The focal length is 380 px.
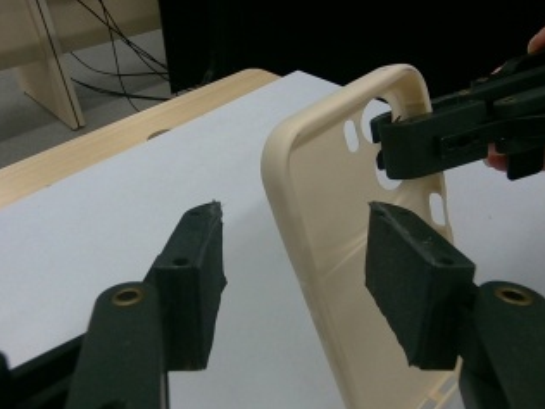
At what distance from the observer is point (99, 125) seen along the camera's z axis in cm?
168.8

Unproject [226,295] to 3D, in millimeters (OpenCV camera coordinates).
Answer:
(-35, 69, 283)

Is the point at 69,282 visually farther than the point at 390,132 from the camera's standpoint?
Yes

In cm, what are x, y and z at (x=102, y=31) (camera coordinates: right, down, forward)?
(-70.7, -71.9, 153.9)

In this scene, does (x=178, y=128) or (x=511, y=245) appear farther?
(x=178, y=128)

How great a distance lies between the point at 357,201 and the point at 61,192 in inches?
12.66

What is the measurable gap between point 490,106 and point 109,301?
0.173 m

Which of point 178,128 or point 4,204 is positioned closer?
point 4,204

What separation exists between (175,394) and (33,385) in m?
0.188

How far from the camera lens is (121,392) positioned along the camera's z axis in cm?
4.9

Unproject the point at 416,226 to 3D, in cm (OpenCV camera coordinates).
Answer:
(3.2, 0.5, 8.4)

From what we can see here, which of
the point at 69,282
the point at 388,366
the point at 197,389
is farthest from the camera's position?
the point at 69,282

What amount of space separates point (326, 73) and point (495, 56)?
1.604ft

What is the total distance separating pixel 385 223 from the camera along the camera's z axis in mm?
88

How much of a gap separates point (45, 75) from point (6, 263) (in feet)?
5.185

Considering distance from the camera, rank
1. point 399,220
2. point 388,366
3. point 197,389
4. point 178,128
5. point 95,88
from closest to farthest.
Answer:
point 399,220, point 388,366, point 197,389, point 178,128, point 95,88

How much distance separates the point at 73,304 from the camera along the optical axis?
270 mm

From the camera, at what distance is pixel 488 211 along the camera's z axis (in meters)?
0.365

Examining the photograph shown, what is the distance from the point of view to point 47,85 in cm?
161.8

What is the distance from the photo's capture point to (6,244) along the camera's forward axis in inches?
12.17

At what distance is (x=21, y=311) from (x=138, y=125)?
300mm

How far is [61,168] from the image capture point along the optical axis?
1.393 ft

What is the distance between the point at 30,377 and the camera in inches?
2.40
